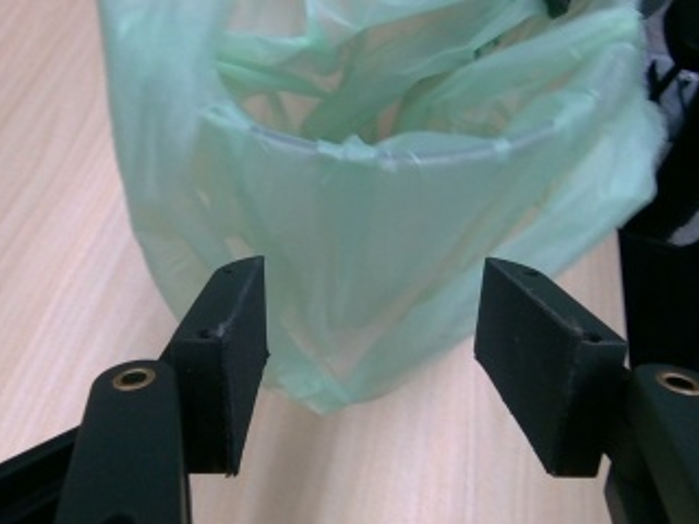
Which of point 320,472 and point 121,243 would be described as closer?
point 320,472

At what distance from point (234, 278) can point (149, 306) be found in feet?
0.62

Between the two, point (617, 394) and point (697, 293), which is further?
point (697, 293)

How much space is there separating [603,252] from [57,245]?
32.6 cm

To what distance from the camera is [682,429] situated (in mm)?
60

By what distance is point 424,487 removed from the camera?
0.23m

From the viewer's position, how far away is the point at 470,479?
9.05 inches

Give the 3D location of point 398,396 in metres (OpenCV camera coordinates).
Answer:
(0.025, 0.069, 0.246)

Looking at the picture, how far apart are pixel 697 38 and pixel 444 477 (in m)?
0.39

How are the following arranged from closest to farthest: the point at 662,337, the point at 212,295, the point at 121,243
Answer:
the point at 212,295 < the point at 121,243 < the point at 662,337

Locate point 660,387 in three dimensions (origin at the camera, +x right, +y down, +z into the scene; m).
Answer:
(0.044, 0.018, 0.068)

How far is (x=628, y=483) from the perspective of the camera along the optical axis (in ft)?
0.23

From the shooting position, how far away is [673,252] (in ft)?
1.41

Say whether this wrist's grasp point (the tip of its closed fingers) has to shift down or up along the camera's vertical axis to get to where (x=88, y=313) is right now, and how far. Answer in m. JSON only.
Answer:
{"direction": "down", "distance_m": 0.020}

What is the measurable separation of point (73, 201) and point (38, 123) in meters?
0.07

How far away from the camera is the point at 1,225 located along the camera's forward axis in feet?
0.89

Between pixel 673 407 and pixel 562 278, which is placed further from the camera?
pixel 562 278

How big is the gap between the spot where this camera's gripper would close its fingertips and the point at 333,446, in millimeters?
145

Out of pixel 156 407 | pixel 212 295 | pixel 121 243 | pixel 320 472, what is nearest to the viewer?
pixel 156 407

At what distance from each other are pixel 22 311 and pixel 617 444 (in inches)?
11.05

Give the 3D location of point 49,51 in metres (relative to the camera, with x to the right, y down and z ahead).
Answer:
(-0.221, -0.155, 0.337)

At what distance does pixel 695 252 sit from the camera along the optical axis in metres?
0.42

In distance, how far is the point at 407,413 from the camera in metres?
0.24

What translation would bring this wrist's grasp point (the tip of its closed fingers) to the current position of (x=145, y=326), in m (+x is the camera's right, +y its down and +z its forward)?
(-0.116, 0.027, 0.138)

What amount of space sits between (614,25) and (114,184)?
270 millimetres

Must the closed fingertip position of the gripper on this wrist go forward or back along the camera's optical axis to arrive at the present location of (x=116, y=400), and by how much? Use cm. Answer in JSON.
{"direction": "back", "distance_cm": 5.2}

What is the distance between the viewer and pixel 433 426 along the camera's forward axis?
0.24 meters
